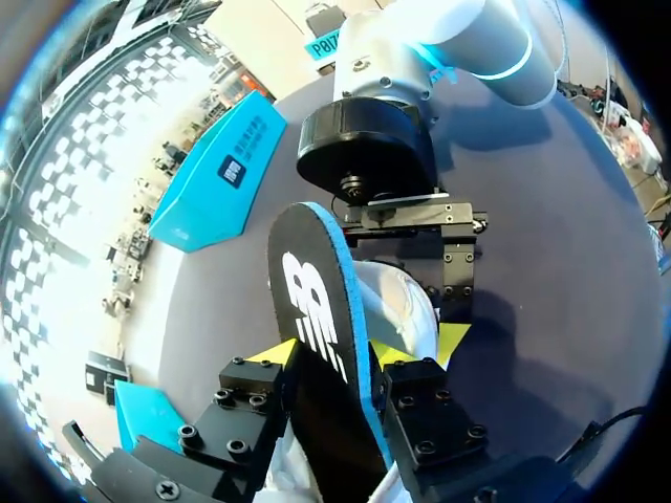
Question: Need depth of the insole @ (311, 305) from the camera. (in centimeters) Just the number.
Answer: 9.7

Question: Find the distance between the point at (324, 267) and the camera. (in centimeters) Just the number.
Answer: 8.8

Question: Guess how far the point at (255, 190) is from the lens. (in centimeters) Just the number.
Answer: 42.2

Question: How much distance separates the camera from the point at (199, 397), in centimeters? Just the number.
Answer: 28.2

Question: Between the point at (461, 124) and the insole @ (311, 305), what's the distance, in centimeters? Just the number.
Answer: 30.8

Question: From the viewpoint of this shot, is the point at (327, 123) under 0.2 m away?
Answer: yes

